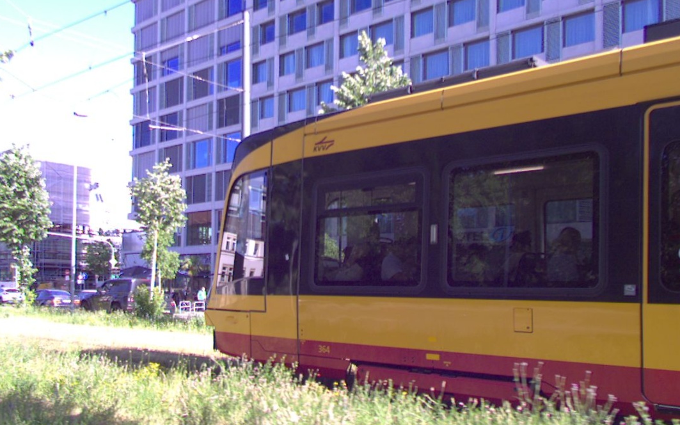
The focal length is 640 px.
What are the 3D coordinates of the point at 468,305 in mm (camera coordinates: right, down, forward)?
(1215, 864, 6075)

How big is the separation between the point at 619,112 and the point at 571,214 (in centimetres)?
100

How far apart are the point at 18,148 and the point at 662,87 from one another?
30280 mm

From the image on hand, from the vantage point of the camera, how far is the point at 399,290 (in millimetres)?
6618

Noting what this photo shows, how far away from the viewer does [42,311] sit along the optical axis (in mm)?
25429

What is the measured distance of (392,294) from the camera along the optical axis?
663 centimetres

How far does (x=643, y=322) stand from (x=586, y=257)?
0.91 m

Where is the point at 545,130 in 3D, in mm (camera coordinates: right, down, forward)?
(1810, -688, 5840)

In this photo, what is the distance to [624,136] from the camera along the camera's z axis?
543 cm

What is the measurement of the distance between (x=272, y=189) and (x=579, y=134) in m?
3.64

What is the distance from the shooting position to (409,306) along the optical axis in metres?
6.49

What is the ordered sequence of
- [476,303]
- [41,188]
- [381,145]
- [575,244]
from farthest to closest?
1. [41,188]
2. [381,145]
3. [476,303]
4. [575,244]

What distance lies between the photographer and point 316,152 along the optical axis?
7.49 meters

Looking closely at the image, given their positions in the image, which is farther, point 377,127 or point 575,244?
point 377,127

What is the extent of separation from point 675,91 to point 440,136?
2048 millimetres

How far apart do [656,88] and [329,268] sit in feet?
12.0

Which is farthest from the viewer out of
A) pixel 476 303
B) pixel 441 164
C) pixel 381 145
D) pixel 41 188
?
pixel 41 188

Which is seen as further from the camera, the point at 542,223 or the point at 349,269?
the point at 349,269

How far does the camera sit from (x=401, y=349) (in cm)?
649

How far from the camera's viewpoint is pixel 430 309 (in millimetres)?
6354

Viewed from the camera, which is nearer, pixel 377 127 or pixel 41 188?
pixel 377 127

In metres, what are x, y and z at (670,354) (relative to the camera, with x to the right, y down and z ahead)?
(2.56, 1.08, 5.05)

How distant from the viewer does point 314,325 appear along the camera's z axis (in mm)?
7226
